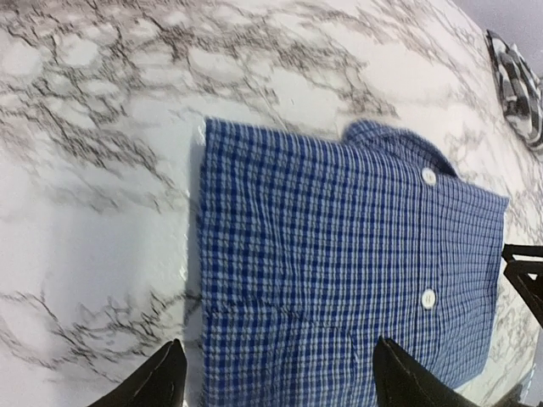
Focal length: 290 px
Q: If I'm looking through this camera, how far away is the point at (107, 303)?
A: around 0.132 meters
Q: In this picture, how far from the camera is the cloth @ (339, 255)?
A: around 0.160 meters
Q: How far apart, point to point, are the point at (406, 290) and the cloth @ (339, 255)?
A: around 0.058 meters
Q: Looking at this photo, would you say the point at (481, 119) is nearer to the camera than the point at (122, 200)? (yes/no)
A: no
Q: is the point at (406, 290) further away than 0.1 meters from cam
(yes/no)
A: yes
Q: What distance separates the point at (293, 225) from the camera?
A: around 0.155 meters
